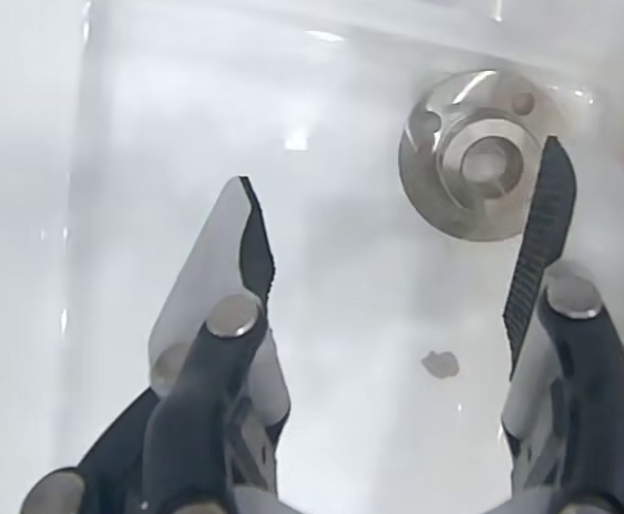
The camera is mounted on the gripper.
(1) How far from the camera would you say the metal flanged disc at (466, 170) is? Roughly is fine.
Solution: ~17 cm
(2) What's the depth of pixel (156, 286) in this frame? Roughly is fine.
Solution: ~22 cm
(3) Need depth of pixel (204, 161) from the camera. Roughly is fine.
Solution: ~20 cm
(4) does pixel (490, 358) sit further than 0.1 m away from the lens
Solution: yes
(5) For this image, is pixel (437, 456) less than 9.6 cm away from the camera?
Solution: no
